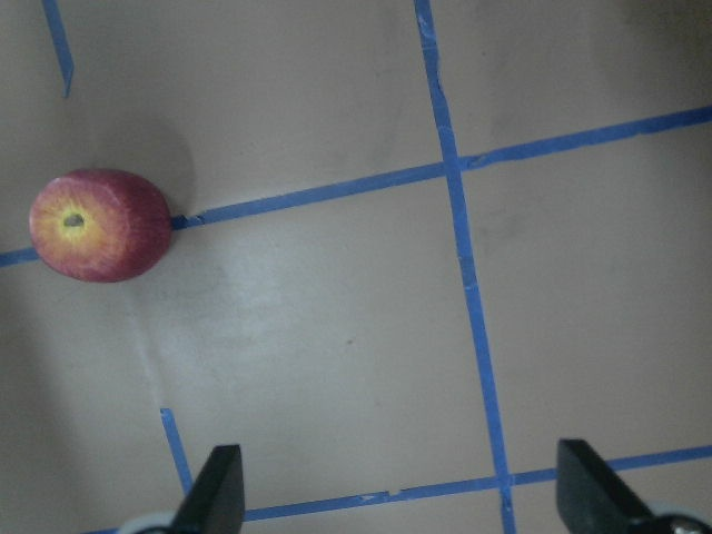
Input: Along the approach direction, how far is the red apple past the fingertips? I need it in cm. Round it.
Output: 16cm
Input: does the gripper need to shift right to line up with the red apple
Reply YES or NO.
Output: NO
